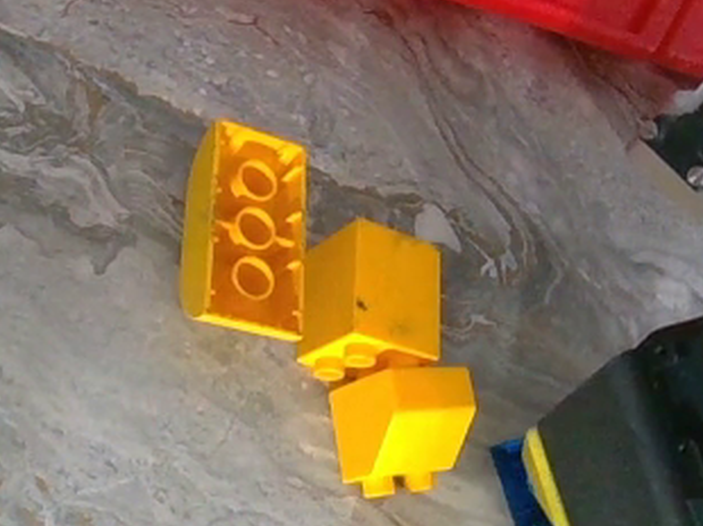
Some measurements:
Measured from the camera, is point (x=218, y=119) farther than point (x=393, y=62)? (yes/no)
No
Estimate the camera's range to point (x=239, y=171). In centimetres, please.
Approx. 26.6 cm
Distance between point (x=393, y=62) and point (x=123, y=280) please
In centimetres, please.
Approx. 15.5 cm
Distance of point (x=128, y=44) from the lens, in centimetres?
Approx. 28.4 cm
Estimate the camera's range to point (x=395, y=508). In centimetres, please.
Approx. 28.2 cm
